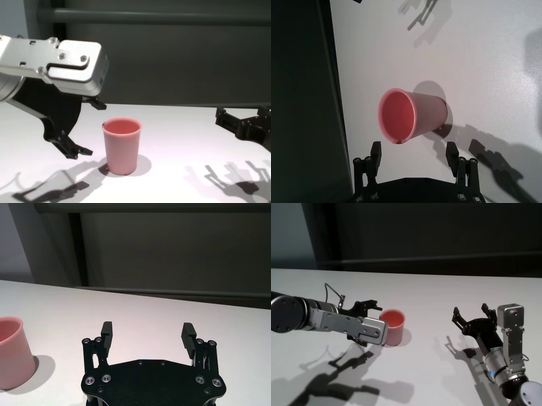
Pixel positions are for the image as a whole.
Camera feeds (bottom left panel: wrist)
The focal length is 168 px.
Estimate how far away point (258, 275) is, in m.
0.844
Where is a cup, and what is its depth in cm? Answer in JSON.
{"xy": [12, 355], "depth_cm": 20.4}
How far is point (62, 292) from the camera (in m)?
0.484
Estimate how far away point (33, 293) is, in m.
0.481
